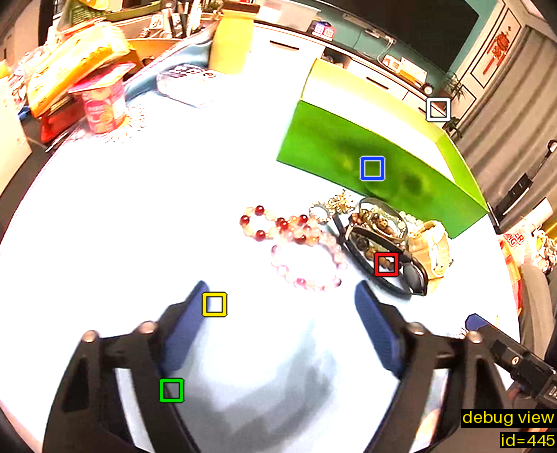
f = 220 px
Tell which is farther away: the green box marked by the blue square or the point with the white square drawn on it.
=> point with the white square drawn on it
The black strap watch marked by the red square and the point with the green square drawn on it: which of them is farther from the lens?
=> black strap watch marked by the red square
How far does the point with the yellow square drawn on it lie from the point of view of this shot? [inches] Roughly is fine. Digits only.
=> 5
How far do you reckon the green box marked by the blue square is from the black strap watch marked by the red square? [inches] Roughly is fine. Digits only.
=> 4
